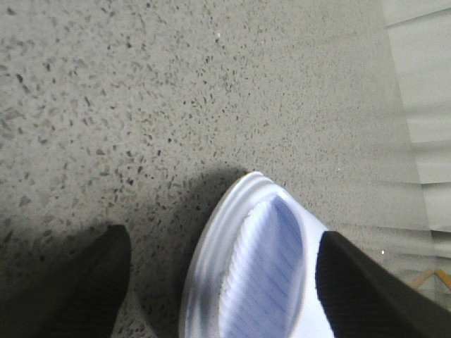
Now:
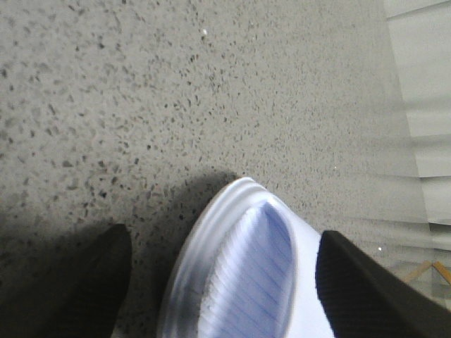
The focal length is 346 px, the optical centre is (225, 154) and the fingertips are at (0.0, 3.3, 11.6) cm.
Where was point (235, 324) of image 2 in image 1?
[249, 312]
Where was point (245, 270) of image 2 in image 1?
[257, 261]
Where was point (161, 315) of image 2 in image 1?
[184, 298]
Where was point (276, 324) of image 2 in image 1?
[286, 316]
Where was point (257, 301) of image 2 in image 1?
[268, 291]
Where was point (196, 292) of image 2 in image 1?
[216, 277]
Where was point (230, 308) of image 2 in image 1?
[243, 296]
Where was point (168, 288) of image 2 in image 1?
[189, 272]
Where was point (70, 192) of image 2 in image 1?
[102, 178]
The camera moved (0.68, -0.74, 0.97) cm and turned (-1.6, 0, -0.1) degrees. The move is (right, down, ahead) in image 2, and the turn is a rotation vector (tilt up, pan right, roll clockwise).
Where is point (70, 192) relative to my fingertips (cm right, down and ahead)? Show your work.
Same point in image 1: (102, 178)
Lens distortion: small
Without the rotation = (102, 178) rotated by (1.6, 0, 0.1) degrees = (102, 168)
Disparity in x = 102 − 70 = 32 px
Pixels from centre = 102 − 225 = -123 px
Depth = (focal length × move right − pixels from centre × move ahead) ÷ disparity = (346 × 0.68 − (-123) × 0.97) ÷ 32 = (235.28 − (-119.31)) ÷ 32 = 354.59 ÷ 32 = 11.1 cm
Right of the camera = (x − centre x) × depth ÷ focal length = (70 − 225) × 11.1 ÷ 346 = -5.0 cm
Down from the camera = (y − centre y) × depth ÷ focal length = (192 − 154) × 11.1 ÷ 346 = 1.2 cm
From the fingertips = (right, down, depth) − fingertips = (-5.0, 1.2, 11.1) − (0.0, 3.3, 11.6) = (-5.0, -2.1, -0.5) cm
Between the fingers? no
